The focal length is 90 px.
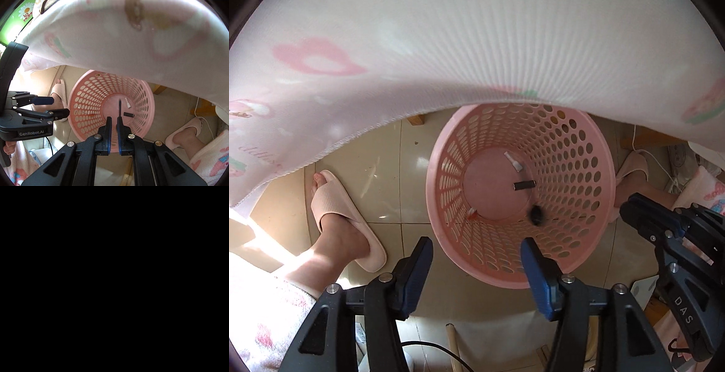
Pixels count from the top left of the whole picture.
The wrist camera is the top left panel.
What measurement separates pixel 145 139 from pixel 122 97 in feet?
0.788

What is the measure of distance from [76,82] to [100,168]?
0.548 metres

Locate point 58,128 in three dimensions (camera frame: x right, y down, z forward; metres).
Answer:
(-0.377, 0.213, 0.474)

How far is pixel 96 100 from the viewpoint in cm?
38.0

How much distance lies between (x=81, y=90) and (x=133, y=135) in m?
0.243

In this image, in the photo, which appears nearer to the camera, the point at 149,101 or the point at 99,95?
the point at 149,101

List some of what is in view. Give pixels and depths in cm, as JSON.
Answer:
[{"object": "thin black stick", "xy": [120, 106], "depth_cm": 42.3}]

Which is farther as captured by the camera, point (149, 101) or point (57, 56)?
point (149, 101)

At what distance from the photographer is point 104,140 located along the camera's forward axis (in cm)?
7.2

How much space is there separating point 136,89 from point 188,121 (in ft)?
1.228

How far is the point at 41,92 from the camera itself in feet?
1.377

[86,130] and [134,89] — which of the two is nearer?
[86,130]

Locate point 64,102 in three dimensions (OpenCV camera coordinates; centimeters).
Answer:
(-30.6, 3.8, 47.3)

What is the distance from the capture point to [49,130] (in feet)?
0.267

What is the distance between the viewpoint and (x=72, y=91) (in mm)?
248

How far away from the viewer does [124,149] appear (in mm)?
62

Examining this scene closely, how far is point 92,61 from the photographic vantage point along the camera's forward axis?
6.3 cm

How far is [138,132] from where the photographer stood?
0.719 feet
